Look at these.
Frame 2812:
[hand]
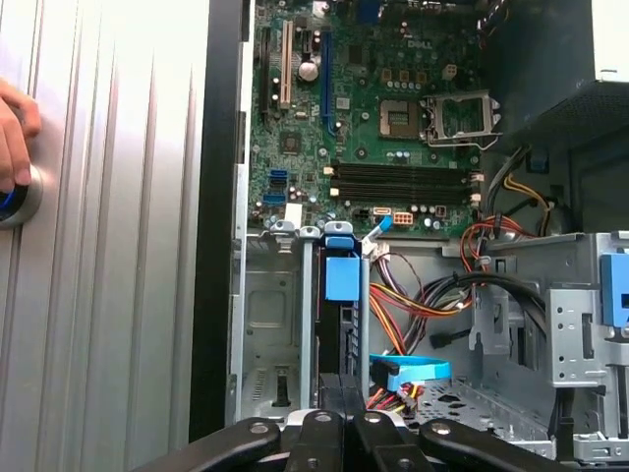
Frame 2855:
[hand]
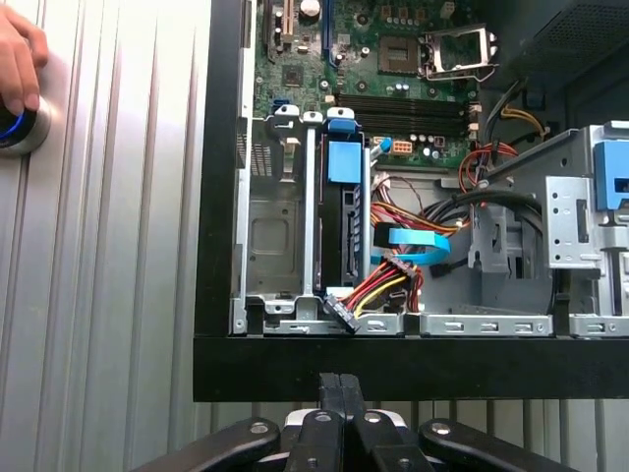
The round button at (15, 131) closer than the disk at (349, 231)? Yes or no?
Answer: No.
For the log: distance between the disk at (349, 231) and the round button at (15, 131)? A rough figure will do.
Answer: 338 mm.
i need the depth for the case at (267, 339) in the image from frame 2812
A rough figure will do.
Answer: 381 mm.
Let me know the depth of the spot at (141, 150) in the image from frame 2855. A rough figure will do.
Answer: 395 mm.
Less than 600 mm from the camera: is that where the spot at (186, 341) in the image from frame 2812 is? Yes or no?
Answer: Yes.
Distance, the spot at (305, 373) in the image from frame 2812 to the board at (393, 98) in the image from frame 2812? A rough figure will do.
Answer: 292 mm.
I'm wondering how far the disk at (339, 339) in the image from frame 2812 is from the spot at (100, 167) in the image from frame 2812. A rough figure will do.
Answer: 305 mm.
